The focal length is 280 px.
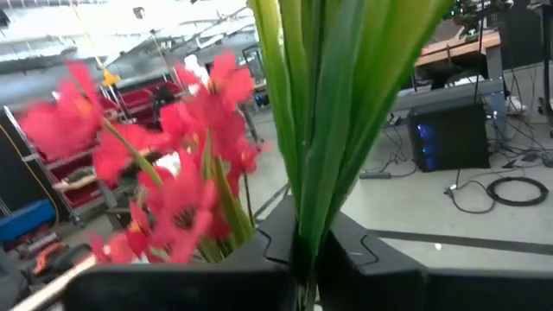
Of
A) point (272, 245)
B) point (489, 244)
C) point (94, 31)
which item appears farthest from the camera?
point (94, 31)

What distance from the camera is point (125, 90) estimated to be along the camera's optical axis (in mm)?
4376

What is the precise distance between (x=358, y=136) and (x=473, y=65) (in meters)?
2.675

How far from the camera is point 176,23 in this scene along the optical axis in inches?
175.07

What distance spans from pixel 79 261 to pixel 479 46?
301.7cm

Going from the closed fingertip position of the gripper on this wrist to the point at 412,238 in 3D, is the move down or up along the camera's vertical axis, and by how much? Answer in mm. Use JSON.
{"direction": "down", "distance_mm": 460}

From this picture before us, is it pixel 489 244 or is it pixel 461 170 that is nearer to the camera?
pixel 489 244

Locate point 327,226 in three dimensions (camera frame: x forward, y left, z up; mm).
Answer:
(75, -13, -19)

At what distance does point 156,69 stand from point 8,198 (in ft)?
8.591

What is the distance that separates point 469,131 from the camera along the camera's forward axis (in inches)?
78.07

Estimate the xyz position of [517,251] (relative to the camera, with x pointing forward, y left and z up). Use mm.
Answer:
(1332, -1152, -455)

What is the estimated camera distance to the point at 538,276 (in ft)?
0.115

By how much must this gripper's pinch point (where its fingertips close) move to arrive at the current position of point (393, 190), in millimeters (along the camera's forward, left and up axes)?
(2053, -886, -238)

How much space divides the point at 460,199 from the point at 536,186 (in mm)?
418

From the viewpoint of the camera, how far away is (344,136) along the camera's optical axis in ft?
0.233

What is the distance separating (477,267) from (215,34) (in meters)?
4.568

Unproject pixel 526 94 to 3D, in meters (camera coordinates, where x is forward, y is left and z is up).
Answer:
(2.454, -2.206, 0.558)

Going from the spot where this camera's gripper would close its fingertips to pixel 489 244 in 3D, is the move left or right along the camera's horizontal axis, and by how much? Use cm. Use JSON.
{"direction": "right", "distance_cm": 107.5}

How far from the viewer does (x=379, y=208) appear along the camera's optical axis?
201.3 cm

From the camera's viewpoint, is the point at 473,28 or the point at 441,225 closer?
the point at 441,225

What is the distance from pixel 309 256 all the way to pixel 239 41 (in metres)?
5.001

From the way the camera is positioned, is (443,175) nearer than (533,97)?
Yes

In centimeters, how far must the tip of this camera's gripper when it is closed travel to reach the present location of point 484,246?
173.5

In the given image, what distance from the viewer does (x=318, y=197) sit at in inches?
2.96

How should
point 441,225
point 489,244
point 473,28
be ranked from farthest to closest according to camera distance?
point 473,28 → point 441,225 → point 489,244

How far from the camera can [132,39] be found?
425.2 cm

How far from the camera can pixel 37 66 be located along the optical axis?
3735 mm
